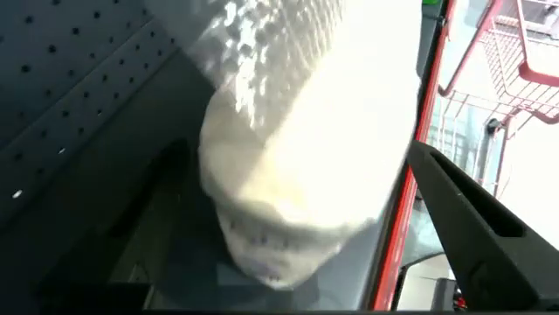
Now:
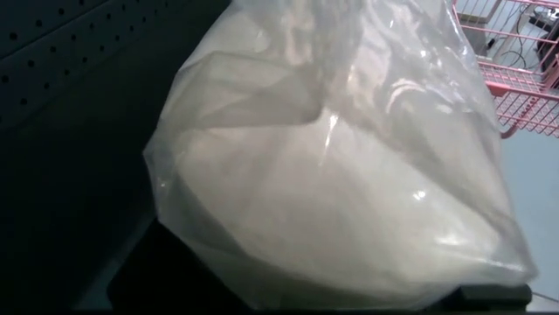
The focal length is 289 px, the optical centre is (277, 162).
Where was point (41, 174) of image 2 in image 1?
[120, 180]
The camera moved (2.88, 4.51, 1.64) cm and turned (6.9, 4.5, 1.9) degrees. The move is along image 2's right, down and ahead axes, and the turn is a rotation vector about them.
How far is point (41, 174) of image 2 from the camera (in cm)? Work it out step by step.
Match in image 1: (120, 180)
Lens distortion: small
With the camera's turn undone = (120, 180) rotated by (-6.9, -4.5, -1.9) degrees = (88, 223)
Shift in y = 223 − 174 = 49 px
Pixels from centre = 223 − 162 = 61 px
Depth = (focal length × move down − pixels from centre × move ahead) ÷ shift = (289 × 4.51 − 61 × 1.64) ÷ 49 = (1303.39 − 100.04) ÷ 49 = 1203.35 ÷ 49 = 24.6 cm
